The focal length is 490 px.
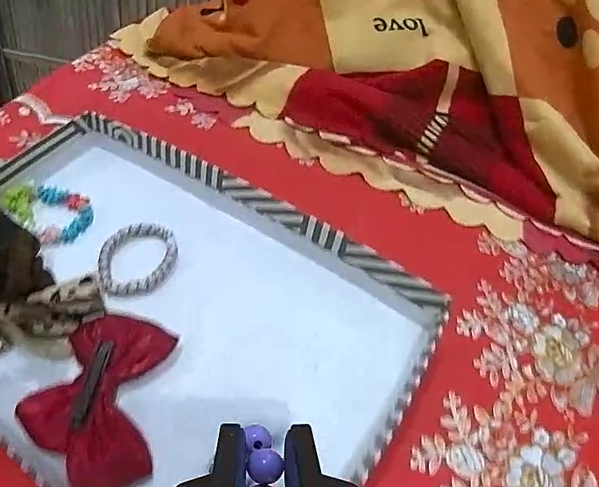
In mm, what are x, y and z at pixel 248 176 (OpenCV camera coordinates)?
(-42, -56, 408)

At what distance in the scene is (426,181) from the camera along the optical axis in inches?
17.08

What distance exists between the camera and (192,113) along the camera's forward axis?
46.3cm

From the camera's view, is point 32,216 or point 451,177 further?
point 451,177

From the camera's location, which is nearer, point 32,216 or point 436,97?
point 32,216

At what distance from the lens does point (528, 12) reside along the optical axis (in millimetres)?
437

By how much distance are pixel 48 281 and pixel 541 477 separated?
341mm

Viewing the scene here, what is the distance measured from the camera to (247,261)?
0.339 m

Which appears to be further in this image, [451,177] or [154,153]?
[451,177]

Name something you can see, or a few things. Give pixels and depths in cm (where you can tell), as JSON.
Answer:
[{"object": "tray", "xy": [290, 220], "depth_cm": 33.6}, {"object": "purple bead bracelet", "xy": [263, 464]}]

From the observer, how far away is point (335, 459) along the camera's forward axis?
0.253 m

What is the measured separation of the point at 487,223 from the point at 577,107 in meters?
0.188

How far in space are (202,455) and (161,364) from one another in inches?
2.43

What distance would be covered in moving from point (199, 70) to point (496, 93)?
30.4 cm

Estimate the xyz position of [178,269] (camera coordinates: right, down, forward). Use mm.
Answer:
(-82, 17, 326)

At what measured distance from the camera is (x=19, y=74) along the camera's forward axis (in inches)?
41.50

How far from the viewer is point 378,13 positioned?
1.593 feet

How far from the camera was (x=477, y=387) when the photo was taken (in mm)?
303
